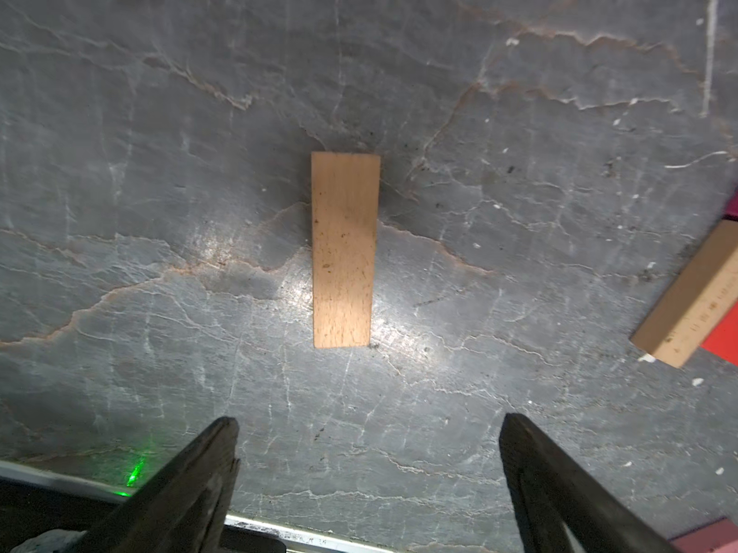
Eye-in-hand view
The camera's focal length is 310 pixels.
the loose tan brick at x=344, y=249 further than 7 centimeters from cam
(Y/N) Y
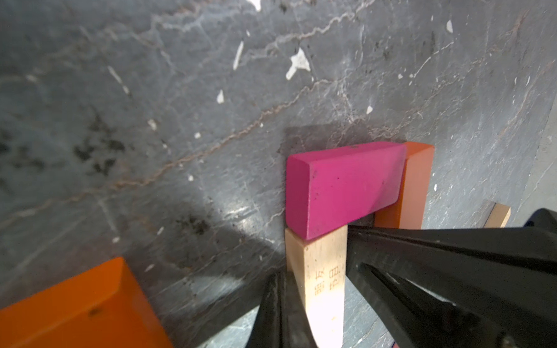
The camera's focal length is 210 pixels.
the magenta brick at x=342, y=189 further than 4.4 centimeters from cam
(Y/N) Y
